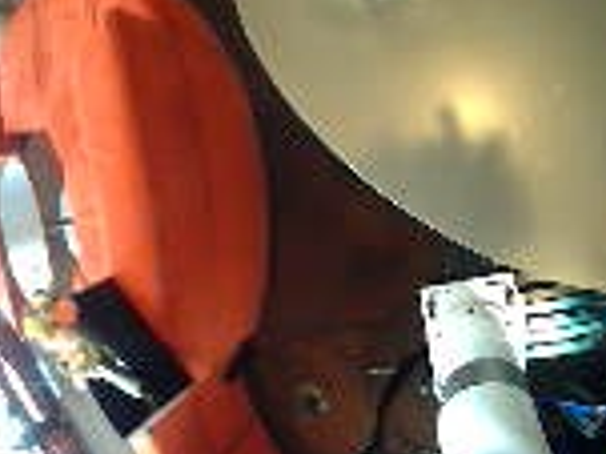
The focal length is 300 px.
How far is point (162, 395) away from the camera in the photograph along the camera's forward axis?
586mm

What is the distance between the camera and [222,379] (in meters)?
1.24

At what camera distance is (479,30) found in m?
0.25

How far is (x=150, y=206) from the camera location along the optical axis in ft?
2.15

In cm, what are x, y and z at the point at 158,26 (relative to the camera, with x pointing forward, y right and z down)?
(74.7, -41.3, -60.6)

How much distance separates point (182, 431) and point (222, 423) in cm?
23.5

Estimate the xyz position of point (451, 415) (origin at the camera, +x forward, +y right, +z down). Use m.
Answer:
(0.210, 0.129, 0.157)

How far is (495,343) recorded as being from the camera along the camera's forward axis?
27.3 centimetres

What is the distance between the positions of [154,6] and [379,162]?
105.5 centimetres

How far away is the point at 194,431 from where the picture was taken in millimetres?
1037

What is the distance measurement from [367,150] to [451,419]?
273 millimetres

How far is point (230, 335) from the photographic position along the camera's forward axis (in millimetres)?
968

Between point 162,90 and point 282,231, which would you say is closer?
point 162,90

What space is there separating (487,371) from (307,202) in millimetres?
925

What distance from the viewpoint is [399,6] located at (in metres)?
0.28

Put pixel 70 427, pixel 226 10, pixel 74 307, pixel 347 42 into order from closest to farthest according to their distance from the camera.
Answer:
pixel 347 42 → pixel 74 307 → pixel 226 10 → pixel 70 427

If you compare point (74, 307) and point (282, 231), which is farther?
point (282, 231)

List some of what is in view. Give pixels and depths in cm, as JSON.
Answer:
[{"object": "large sofa", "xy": [150, 114], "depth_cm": 66.3}, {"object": "table", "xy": [511, 94], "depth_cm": 25.3}]
